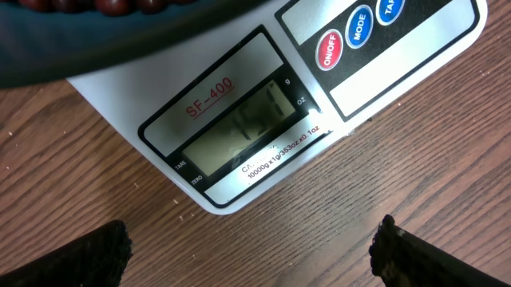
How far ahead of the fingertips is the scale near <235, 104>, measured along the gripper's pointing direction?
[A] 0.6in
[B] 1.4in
[B] 1.4in
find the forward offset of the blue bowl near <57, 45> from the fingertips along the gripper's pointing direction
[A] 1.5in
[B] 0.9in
[A] 1.5in
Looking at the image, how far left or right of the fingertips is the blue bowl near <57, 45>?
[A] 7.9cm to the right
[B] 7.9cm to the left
[B] 7.9cm to the left
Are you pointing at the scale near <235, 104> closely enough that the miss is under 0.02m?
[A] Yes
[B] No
[B] No
